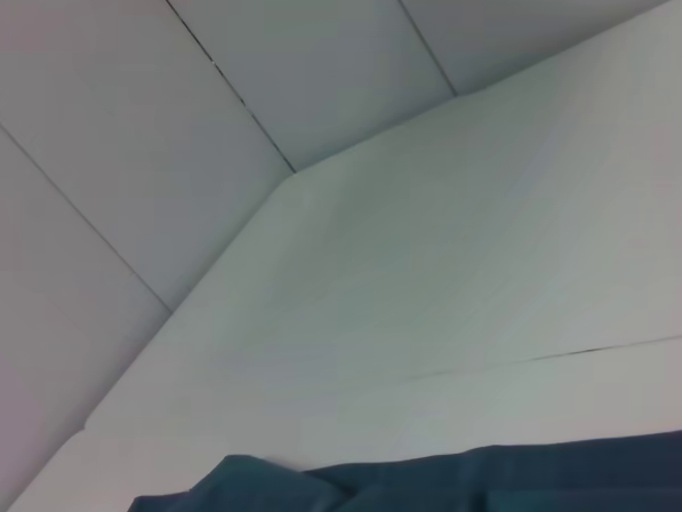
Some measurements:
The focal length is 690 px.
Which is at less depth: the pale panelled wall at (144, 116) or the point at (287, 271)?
point at (287, 271)
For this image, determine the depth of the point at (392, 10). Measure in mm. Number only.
964
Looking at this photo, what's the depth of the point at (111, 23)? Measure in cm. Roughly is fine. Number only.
106
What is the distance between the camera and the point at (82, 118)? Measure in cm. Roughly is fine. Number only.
102
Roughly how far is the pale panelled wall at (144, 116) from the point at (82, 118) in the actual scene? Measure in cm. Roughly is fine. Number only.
10
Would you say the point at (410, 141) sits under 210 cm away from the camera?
Yep
